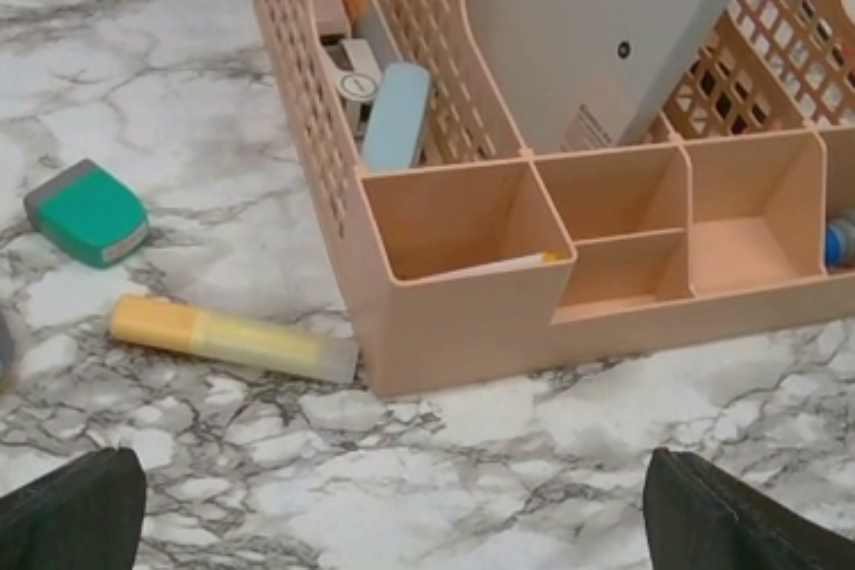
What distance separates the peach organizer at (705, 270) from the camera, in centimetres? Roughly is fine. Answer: Approximately 48 centimetres
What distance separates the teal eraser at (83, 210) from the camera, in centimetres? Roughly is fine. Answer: Approximately 45 centimetres
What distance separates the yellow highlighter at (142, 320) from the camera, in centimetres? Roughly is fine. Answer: Approximately 42 centimetres
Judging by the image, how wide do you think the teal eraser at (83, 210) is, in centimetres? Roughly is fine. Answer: Approximately 6 centimetres
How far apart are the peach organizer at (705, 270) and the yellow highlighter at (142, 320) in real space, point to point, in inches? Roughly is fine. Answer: Approximately 12 inches
